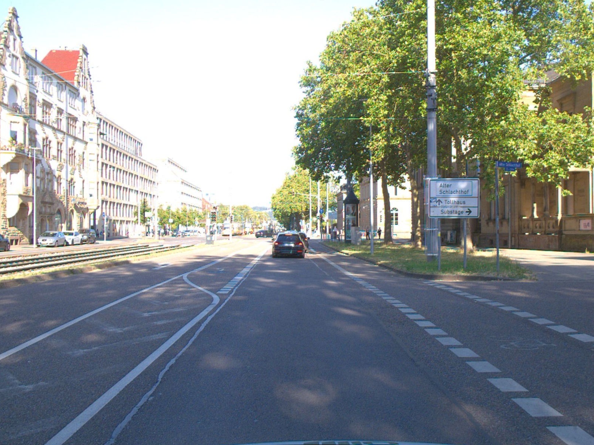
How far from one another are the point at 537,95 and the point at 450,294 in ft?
68.8

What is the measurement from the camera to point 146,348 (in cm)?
741

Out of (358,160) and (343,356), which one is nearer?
(343,356)

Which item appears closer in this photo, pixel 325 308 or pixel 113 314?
pixel 113 314

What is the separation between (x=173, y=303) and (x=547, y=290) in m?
8.00

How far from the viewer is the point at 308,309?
34.6 feet

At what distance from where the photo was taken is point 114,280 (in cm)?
1741

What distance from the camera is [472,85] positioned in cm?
2422

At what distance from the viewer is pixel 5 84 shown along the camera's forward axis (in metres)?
56.5

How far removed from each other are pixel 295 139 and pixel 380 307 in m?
42.8

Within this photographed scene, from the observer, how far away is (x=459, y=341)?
7642 mm

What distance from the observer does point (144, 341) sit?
7.79 metres

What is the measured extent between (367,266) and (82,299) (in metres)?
15.8

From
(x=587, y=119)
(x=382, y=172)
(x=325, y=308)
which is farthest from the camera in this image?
(x=382, y=172)

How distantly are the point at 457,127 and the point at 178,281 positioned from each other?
599 inches

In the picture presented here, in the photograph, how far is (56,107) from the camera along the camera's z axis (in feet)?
231

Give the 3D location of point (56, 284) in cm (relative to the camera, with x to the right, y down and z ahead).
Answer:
(-623, 153, 1580)

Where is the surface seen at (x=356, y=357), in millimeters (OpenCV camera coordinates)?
(667, 1435, 6683)

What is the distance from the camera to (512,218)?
37.1 m

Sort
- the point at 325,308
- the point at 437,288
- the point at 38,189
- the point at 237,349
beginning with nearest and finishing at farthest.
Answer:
the point at 237,349
the point at 325,308
the point at 437,288
the point at 38,189

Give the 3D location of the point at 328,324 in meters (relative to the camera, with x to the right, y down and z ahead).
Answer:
(0.48, 1.46, 9.02)

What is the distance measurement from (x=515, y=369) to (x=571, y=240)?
26.5 meters

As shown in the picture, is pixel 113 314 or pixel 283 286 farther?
pixel 283 286
